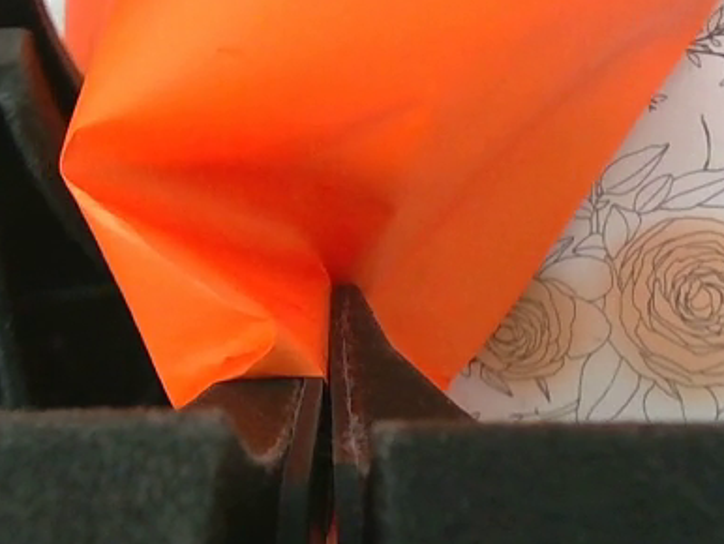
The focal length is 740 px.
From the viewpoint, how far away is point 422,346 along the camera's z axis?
168 mm

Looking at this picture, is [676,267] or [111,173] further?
[676,267]

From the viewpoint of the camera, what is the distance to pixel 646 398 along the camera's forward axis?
0.173m

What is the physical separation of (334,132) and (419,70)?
0.019 metres

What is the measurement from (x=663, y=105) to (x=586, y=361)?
6.3cm

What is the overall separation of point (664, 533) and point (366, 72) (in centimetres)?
10.3

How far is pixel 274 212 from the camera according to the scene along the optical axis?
12.7 cm

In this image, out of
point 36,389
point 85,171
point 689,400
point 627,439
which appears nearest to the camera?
point 627,439

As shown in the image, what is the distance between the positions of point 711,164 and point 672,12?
1.40 inches

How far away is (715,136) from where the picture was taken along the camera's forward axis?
0.551ft

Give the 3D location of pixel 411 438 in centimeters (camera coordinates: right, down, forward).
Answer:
(0.3, 0.9, 4.1)

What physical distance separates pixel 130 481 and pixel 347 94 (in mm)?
99

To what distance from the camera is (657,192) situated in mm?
173

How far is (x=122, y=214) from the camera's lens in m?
0.107

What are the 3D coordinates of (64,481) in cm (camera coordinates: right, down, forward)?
(-1.3, 0.9, 3.4)

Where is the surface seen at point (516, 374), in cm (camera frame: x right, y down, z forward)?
(3.8, 2.5, 18.4)

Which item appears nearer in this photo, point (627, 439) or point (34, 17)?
point (627, 439)

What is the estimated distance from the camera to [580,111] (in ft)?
0.524

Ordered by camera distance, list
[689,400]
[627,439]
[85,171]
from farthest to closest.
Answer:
[689,400] > [85,171] > [627,439]

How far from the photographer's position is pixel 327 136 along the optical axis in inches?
4.95

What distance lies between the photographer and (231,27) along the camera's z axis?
115mm

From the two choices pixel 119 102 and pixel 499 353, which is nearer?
pixel 119 102
